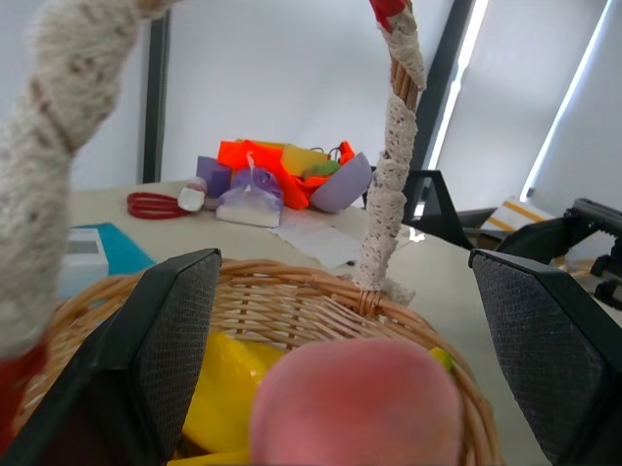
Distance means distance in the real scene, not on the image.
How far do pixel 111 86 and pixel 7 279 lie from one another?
48 mm

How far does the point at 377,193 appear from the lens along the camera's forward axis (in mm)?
207

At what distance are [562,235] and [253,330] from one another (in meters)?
0.19

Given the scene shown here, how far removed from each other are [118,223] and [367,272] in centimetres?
38.9

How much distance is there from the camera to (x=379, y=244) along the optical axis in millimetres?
217

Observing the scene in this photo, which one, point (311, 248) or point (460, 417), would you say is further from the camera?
point (311, 248)

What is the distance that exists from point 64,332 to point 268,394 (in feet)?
0.32

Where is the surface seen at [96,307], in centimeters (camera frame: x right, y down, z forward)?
(-10.2, 3.6, 18.3)

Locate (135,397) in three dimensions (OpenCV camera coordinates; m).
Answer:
(-0.028, 0.026, 0.060)

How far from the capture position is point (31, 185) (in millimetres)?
81

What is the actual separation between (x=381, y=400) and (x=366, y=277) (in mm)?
109

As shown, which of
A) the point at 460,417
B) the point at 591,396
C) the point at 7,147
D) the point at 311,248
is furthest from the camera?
the point at 311,248

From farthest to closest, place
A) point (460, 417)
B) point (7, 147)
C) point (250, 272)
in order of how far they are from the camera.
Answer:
1. point (250, 272)
2. point (460, 417)
3. point (7, 147)

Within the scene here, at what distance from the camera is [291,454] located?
0.361ft

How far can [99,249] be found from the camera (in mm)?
355

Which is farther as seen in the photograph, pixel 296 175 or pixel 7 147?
pixel 296 175

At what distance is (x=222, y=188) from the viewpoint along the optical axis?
65.4cm

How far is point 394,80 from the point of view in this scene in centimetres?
17.7

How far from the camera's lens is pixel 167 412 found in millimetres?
69

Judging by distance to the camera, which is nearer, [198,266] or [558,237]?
[198,266]

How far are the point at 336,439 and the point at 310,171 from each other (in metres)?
0.60

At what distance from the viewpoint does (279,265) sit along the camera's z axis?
24.2cm

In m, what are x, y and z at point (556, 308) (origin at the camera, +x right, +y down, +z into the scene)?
(0.044, 0.014, 0.068)
